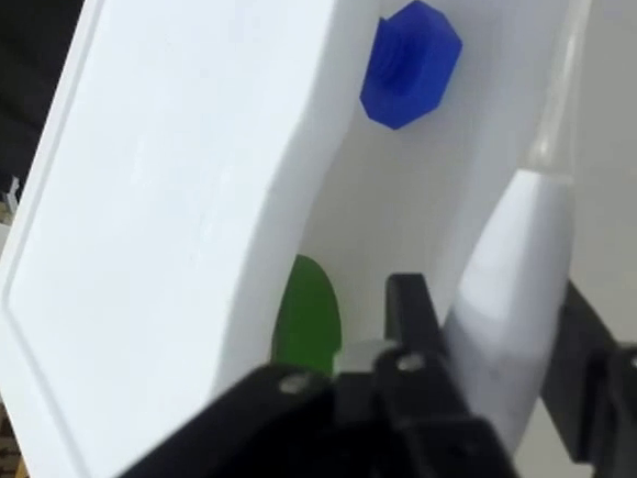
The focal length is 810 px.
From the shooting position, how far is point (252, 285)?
0.824 ft

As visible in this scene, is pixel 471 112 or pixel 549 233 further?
pixel 471 112

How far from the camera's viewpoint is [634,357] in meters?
0.13

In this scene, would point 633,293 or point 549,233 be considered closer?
point 549,233

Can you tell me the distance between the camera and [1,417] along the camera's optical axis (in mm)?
1476

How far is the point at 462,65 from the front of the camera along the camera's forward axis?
0.30m

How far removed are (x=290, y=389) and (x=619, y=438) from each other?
0.05 m

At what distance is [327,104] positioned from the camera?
0.25 metres

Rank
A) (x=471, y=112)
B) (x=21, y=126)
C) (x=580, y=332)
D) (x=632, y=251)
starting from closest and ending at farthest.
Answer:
(x=580, y=332) → (x=632, y=251) → (x=471, y=112) → (x=21, y=126)

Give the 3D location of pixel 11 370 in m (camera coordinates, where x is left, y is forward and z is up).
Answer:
(0.160, 0.428, -0.069)

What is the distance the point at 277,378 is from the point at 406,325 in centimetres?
3.2

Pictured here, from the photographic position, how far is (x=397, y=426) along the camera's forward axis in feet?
0.34

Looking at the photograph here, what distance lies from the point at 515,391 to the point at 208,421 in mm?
65

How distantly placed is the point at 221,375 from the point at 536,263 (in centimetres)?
12.3

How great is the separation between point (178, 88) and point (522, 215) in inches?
8.47

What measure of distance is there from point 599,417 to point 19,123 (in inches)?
82.98

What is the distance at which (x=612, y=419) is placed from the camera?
12.9cm

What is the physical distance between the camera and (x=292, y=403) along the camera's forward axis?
11.6cm

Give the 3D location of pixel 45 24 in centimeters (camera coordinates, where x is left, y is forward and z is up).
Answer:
(69.9, 208.7, 55.1)

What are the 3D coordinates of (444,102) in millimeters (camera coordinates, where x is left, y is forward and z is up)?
(-49, 309, 53)

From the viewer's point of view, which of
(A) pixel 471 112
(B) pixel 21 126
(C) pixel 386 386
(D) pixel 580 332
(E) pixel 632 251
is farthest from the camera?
(B) pixel 21 126

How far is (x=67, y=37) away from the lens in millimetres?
2121
